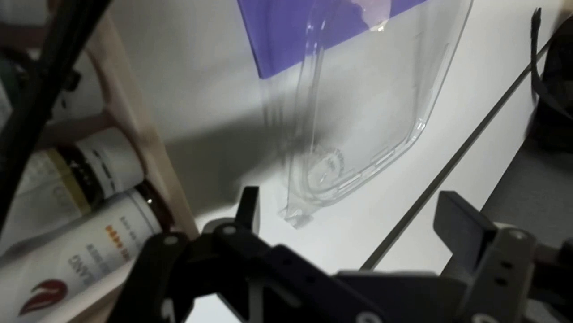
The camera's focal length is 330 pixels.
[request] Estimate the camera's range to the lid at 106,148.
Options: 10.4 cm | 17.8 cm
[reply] 10.4 cm
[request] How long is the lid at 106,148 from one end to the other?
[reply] 2.1 cm
